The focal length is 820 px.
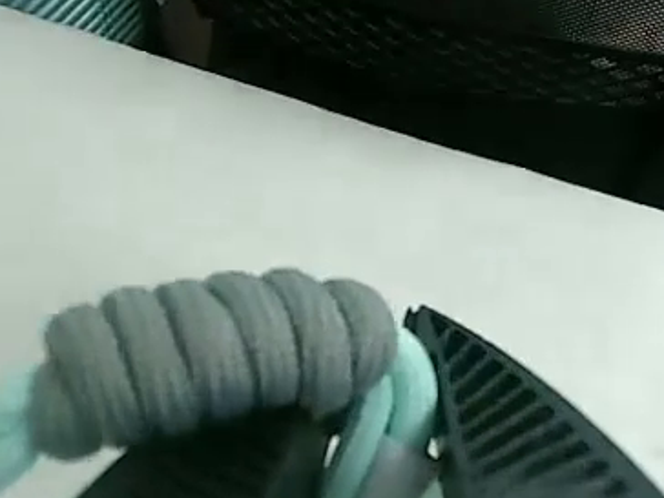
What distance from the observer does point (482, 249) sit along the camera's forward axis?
0.373 meters

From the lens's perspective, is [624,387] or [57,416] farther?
[624,387]

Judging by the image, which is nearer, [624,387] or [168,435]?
[168,435]

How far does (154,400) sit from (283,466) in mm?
17

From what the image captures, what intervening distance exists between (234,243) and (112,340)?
0.265 metres

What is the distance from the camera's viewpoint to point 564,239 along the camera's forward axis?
37.8 cm

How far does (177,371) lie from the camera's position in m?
0.103

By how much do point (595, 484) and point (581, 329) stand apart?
26.8 cm

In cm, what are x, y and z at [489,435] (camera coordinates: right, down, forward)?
(2.0, 2.4, 10.6)

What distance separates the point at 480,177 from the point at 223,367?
308 mm

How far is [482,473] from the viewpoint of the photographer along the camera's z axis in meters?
0.100

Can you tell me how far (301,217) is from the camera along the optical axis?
377mm

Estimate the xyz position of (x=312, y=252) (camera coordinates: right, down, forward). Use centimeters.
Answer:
(-0.8, 0.2, 36.7)

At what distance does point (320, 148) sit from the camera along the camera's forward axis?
0.401 metres

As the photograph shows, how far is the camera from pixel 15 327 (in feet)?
1.122

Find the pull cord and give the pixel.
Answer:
(217, 351)

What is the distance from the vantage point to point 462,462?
0.339 feet
